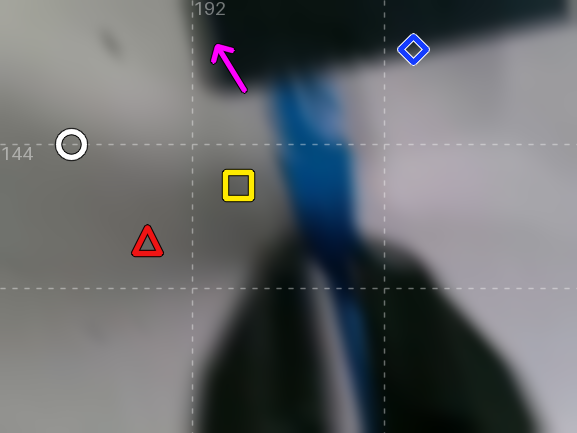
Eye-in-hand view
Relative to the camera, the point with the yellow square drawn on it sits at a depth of 10.1 cm.
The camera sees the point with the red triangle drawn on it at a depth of 10.1 cm.
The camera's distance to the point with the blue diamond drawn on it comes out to 7.1 cm.
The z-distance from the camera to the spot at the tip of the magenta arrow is 6.7 cm.
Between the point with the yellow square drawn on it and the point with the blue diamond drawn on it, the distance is 4.2 cm.
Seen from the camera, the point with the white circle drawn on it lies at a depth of 9.3 cm.
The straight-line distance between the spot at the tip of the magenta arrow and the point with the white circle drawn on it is 3.8 cm.
